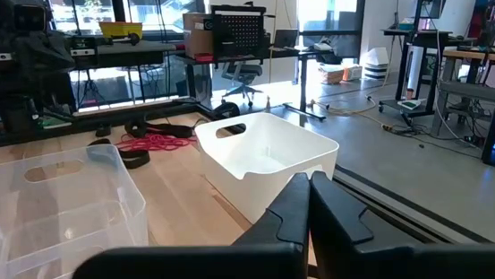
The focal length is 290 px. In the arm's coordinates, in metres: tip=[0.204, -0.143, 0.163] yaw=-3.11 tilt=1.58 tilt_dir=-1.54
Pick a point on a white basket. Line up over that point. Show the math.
White basket: at (253, 160)
Going straight down, the gripper lands: below the picture
Gap right in the picture ≈ -0.060 m
Gap up in the picture ≈ 0.372 m
Picture right, in the arm's axes = (cos(yaw), sin(yaw)) = (cos(-3.11), sin(-3.11)) = (-1.000, -0.032)
Picture up, in the arm's axes = (-sin(yaw), cos(yaw)) = (0.032, -1.000)
Move = gap right × picture right + gap up × picture up = -0.060 × (-1.000, -0.032) + 0.372 × (0.032, -1.000) = (0.072, -0.370) m
New position = tip + move = (0.204, -0.143) + (0.072, -0.370) = (0.276, -0.513) m
Distance to move = √(0.072² + (-0.370)²) = 0.377 m
Already lined up (within 0.02 m)? 0.377 ≥ 0.02, so no
